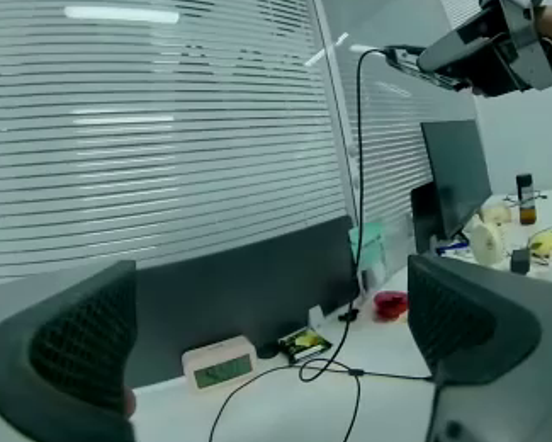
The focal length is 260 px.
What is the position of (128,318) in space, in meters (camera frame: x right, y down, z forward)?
(-0.064, 0.046, 0.108)

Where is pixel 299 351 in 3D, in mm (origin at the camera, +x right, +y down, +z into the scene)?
(49, 277, 549)

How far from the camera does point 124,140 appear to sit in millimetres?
459

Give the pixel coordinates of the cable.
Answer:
(360,216)

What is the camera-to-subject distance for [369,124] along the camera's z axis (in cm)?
78.0

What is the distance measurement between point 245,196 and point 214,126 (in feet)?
0.576

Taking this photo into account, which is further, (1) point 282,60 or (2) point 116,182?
(1) point 282,60

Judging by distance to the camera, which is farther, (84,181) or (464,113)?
(464,113)

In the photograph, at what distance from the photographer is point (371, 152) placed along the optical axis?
792 mm

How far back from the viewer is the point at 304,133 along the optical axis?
65.8 cm

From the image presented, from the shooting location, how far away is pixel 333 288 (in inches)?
26.23

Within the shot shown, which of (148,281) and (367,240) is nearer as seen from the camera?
(148,281)

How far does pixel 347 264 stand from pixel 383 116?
0.528m

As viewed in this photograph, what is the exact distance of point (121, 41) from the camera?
421 millimetres

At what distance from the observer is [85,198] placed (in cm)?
43.7

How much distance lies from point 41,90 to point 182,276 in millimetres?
471

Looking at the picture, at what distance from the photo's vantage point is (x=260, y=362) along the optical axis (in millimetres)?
552

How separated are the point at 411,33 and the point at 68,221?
143.3cm
